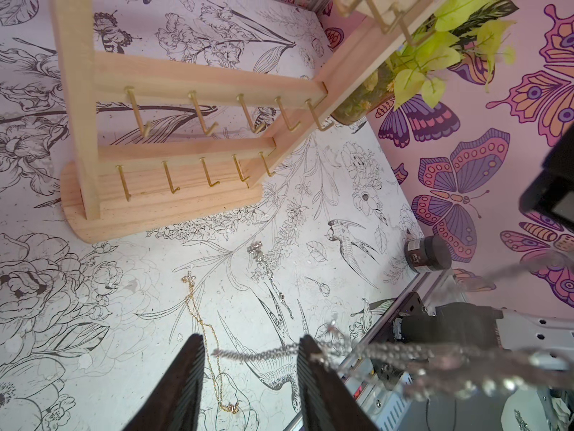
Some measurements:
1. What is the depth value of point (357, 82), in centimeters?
22.5 centimeters.
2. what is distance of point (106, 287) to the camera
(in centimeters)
22.8 centimeters.
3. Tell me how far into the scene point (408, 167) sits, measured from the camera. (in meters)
0.694 meters.
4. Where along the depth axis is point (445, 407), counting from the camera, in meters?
0.502 meters.
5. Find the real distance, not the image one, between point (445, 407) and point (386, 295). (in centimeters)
21.4 centimeters.
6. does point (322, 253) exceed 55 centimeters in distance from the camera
No.
